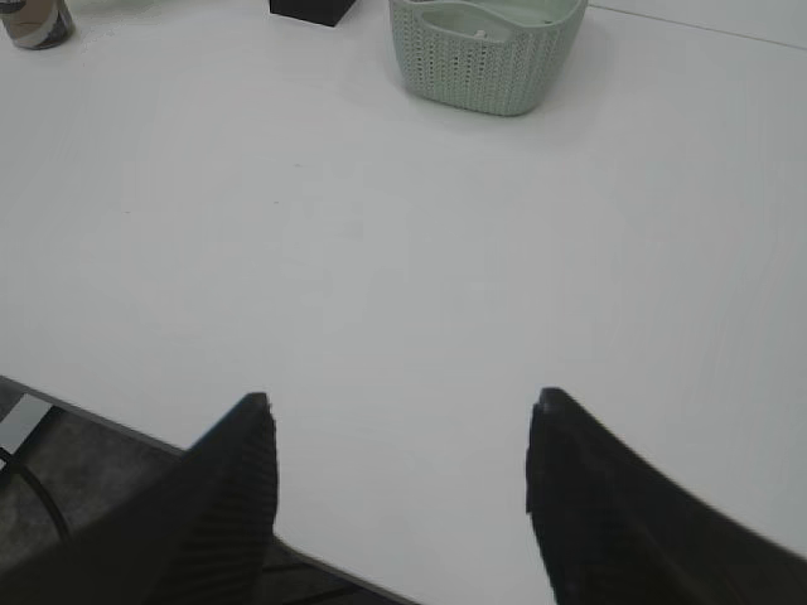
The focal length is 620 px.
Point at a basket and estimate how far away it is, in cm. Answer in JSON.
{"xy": [481, 56], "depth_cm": 48.0}
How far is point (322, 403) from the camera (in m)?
0.363
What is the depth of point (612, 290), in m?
0.418
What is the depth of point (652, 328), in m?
0.399
